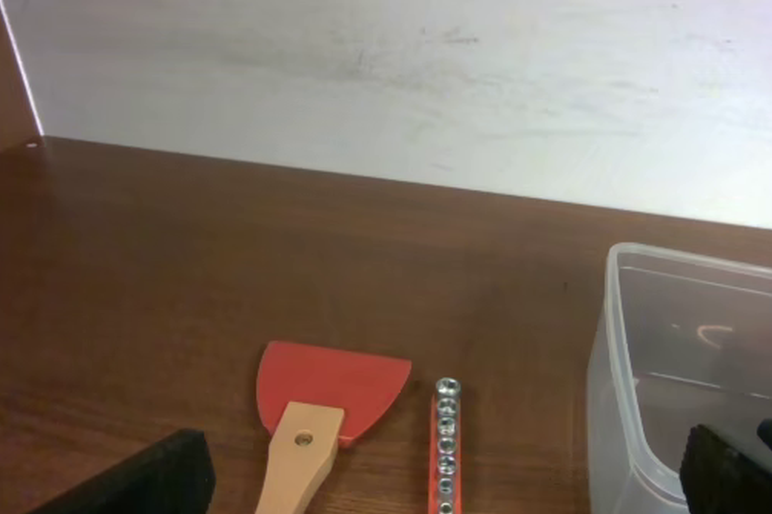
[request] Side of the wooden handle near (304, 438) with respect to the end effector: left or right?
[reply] Going by the photo, left.
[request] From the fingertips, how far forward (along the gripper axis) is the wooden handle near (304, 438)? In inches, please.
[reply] Something like 5.4 in.
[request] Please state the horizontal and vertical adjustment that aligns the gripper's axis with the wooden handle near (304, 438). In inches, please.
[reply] The gripper should go 3.2 in left and 5.1 in down.
